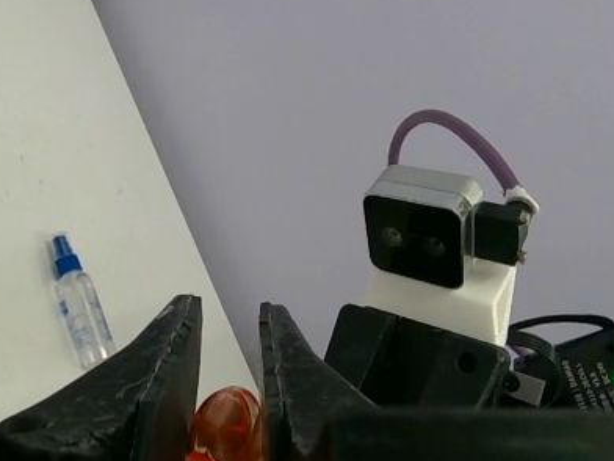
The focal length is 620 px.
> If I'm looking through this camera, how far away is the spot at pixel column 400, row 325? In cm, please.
~24.3 centimetres
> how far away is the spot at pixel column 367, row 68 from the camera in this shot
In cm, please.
~79.6 centimetres
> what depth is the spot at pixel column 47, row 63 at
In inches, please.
~27.7 inches
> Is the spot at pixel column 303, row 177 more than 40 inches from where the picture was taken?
no
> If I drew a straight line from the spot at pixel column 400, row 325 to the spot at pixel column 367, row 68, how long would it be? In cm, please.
~60.5 centimetres
